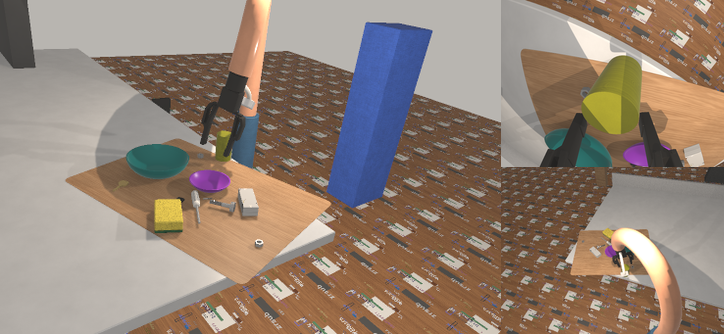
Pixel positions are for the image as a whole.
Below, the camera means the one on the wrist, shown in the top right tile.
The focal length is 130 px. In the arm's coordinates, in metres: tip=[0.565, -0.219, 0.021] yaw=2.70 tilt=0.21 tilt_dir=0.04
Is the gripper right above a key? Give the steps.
Key: at (633, 166)
Spot straight below the gripper: (618, 98)
Offset right in the image: about 0.038 m
Offset up in the image: about -0.242 m
Image right, in the arm's axes = (cos(yaw), sin(yaw)) = (cos(2.70), sin(2.70)) = (-0.904, 0.427)
Image up, in the arm's axes = (-sin(yaw), cos(yaw)) = (-0.427, -0.904)
Move = offset right * image right + offset up * image up = 0.038 * (-0.904, 0.427) + (-0.242) * (-0.427, -0.904) = (0.069, 0.235) m
Goal = tip + move = (0.565, -0.219) + (0.069, 0.235) = (0.634, 0.016) m
Distance to move = sqrt(0.069^2 + 0.235^2) = 0.245 m
Lined up (within 0.02 m)? 0.245 >= 0.02, so no
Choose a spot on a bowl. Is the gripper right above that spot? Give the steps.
Bowl: at (637, 154)
Spot straight below the gripper: (618, 98)
Offset right in the image: about 0.042 m
Offset up in the image: about -0.157 m
Image right, in the arm's axes = (cos(yaw), sin(yaw)) = (cos(2.70), sin(2.70)) = (-0.904, 0.427)
Image up, in the arm's axes = (-sin(yaw), cos(yaw)) = (-0.427, -0.904)
Move = offset right * image right + offset up * image up = 0.042 * (-0.904, 0.427) + (-0.157) * (-0.427, -0.904) = (0.029, 0.160) m
Goal = tip + move = (0.565, -0.219) + (0.029, 0.160) = (0.594, -0.059) m
Distance to move = sqrt(0.029^2 + 0.160^2) = 0.163 m
Lined up (within 0.02 m)? 0.163 >= 0.02, so no
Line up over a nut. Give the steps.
Nut: at (584, 93)
Spot straight below the gripper: (618, 98)
Offset right in the image: about -0.054 m
Offset up in the image: about 0.006 m
Image right, in the arm's axes = (cos(yaw), sin(yaw)) = (cos(2.70), sin(2.70)) = (-0.904, 0.427)
Image up, in the arm's axes = (-sin(yaw), cos(yaw)) = (-0.427, -0.904)
Move = offset right * image right + offset up * image up = -0.054 * (-0.904, 0.427) + 0.006 * (-0.427, -0.904) = (0.046, -0.028) m
Goal = tip + move = (0.565, -0.219) + (0.046, -0.028) = (0.611, -0.247) m
Distance to move = sqrt(0.046^2 + (-0.028)^2) = 0.054 m
Lined up already (within 0.02 m)? 0.054 >= 0.02, so no
